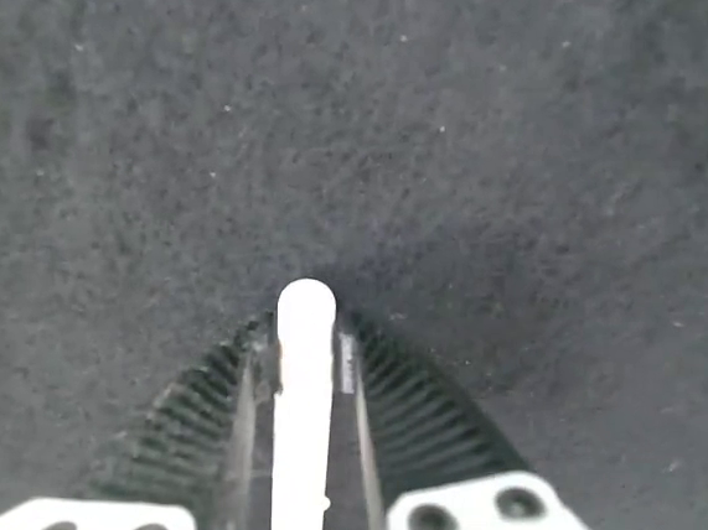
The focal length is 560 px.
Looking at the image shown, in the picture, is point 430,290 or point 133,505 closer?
point 133,505

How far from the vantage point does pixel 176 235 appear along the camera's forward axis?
0.11m

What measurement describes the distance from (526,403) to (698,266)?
0.05 meters

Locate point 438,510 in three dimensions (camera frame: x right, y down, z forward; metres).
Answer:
(0.011, 0.033, 0.078)

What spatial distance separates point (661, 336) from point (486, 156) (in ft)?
0.20

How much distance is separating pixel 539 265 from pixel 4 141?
106 mm

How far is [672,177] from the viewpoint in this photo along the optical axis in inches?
4.50

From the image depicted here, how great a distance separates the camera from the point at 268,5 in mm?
94

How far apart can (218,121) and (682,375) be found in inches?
4.69

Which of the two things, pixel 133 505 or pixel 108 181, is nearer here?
pixel 133 505

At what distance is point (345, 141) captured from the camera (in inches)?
4.13

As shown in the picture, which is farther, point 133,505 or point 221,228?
point 221,228

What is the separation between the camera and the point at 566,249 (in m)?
0.12

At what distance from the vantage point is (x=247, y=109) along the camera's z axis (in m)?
0.10

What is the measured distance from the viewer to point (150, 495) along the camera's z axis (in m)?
0.08

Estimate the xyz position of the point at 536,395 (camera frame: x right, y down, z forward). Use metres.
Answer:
(0.043, 0.031, 0.134)

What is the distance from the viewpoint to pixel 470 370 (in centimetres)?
13.0

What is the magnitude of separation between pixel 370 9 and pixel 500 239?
0.168 ft

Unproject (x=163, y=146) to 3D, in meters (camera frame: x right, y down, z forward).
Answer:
(-0.035, -0.022, 0.102)

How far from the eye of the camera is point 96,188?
0.343 ft

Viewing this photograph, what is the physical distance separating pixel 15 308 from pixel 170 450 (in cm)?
5.2
